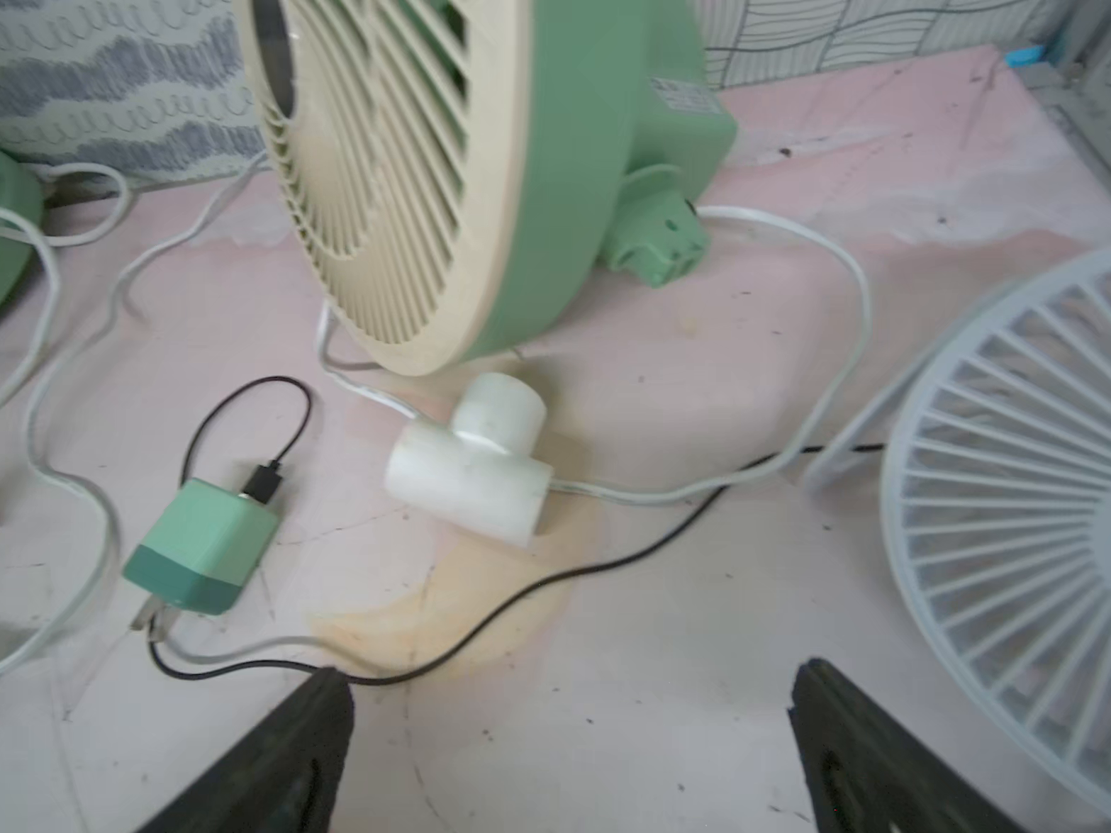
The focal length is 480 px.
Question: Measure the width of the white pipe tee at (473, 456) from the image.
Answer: The white pipe tee at (473, 456): about 0.059 m.

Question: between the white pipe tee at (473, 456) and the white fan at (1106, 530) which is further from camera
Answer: The more distant is the white pipe tee.

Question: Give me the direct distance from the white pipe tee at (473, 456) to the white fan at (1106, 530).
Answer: I'd say 0.181 m.

